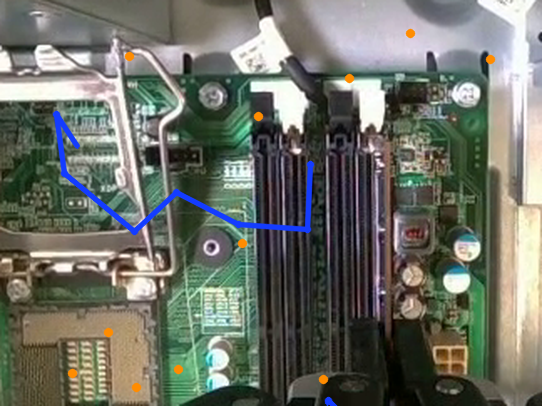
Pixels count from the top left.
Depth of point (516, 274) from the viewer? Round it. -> 20 centimetres
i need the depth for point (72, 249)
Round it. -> 19 centimetres
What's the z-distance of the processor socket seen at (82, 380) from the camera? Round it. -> 20 centimetres
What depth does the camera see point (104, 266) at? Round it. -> 19 centimetres
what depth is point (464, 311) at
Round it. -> 19 centimetres
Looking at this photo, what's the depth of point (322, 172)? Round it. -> 18 centimetres
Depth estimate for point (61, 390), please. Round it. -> 20 centimetres
